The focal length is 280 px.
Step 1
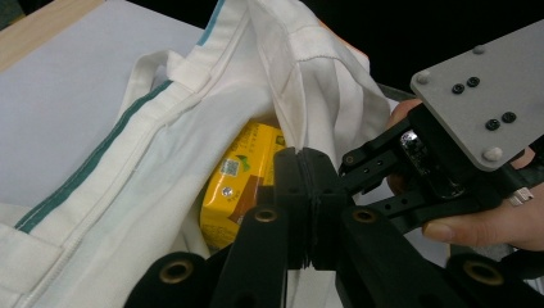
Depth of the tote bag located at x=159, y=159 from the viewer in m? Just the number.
0.196
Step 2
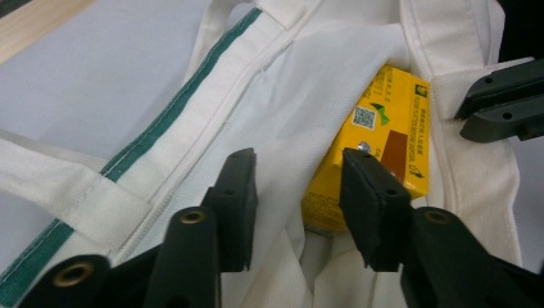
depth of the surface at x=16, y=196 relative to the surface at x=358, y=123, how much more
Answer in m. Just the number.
0.069
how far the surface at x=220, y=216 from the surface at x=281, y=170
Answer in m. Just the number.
0.045
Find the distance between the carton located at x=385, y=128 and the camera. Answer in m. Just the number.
0.122
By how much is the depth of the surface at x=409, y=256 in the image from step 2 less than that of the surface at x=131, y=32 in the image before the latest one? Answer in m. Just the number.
0.297
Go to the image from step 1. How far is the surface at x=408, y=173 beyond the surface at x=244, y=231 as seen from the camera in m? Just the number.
0.111
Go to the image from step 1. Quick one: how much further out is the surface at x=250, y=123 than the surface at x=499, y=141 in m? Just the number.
0.070
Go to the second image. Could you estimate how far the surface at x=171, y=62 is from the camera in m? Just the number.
0.262
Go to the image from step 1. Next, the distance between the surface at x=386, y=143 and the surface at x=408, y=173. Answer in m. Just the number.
0.024
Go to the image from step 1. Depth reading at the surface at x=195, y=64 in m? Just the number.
0.236
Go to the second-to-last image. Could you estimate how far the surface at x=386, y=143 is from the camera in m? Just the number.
0.177
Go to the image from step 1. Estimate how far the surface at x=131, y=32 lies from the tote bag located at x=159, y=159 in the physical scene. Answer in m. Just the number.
0.257
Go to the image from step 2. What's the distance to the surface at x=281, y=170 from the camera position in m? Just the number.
0.112
